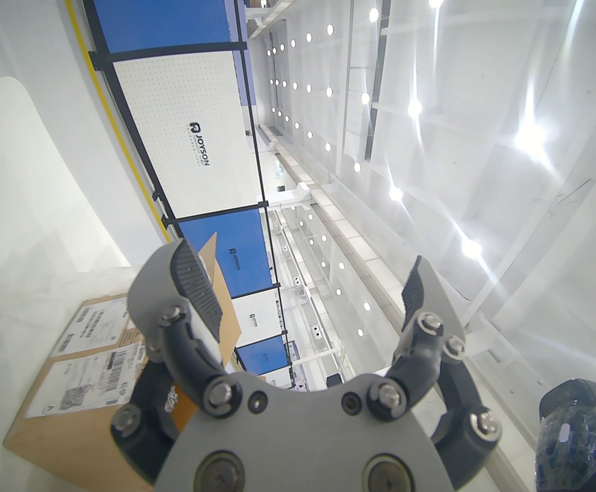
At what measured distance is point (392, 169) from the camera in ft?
19.013

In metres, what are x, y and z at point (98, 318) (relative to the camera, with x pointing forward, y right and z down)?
(0.327, -0.318, 0.112)

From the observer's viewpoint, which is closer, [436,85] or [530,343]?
[530,343]

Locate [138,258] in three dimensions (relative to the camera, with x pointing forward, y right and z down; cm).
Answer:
(181.5, -138.4, 10.5)

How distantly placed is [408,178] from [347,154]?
2.657 meters

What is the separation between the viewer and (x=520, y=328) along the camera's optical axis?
3.555m

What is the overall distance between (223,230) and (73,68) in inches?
72.95

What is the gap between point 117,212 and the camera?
1.633 m

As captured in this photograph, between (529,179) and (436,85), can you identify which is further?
(436,85)

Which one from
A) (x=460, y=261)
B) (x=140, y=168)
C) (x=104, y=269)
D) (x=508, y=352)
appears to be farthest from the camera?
(x=460, y=261)

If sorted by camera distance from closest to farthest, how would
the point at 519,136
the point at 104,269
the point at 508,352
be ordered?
1. the point at 104,269
2. the point at 519,136
3. the point at 508,352

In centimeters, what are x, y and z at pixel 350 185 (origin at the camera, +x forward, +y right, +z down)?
(755.5, 160.0, -207.5)

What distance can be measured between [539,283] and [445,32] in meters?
4.627

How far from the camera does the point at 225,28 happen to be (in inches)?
65.37

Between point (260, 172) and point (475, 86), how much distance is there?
159.05 inches

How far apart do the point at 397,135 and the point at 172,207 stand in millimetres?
5276

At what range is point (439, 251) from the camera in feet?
16.656

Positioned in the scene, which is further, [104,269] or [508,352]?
[508,352]

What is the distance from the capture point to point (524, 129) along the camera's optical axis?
3040 mm

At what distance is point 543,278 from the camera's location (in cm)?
311.2

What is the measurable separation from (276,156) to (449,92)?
22.401ft

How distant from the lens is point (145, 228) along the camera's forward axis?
6.634 feet

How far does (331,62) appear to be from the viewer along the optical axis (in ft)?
21.854
